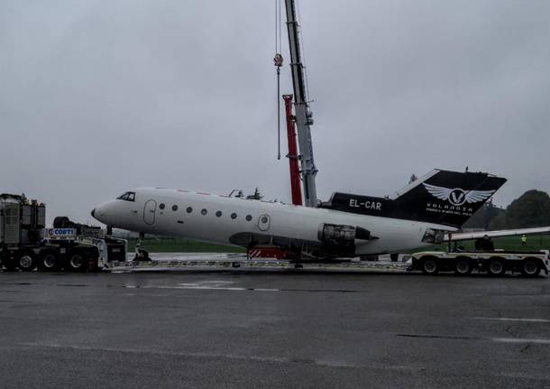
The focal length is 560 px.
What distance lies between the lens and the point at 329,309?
13.3m

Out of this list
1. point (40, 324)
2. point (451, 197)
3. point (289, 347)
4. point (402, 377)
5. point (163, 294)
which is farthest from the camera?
point (451, 197)

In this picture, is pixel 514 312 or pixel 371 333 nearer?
pixel 371 333

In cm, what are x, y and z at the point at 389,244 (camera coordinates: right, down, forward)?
(529, 230, 2603)

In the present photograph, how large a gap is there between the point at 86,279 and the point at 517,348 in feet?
56.5

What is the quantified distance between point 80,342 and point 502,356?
21.7 feet

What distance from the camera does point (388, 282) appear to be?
66.2 feet

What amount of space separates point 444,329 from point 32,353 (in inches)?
278

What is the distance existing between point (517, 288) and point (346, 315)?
28.5 feet

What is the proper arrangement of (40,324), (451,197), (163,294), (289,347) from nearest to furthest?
(289,347)
(40,324)
(163,294)
(451,197)

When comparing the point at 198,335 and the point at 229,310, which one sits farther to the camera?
the point at 229,310

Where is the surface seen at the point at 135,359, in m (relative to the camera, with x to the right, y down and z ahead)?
(-1.99, 2.36, 8.04)

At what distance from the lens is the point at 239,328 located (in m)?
10.6

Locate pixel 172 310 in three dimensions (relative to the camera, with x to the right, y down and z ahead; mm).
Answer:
(-2367, 2690, 12984)

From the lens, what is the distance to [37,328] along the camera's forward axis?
10539mm

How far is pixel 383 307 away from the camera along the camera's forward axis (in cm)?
1358

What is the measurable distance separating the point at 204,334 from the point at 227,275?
14.2 metres

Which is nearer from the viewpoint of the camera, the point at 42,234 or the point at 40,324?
the point at 40,324

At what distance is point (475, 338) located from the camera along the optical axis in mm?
9516

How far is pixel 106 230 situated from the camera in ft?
97.3

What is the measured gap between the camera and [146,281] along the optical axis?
830 inches

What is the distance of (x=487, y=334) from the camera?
992cm

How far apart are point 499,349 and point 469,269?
15582 mm
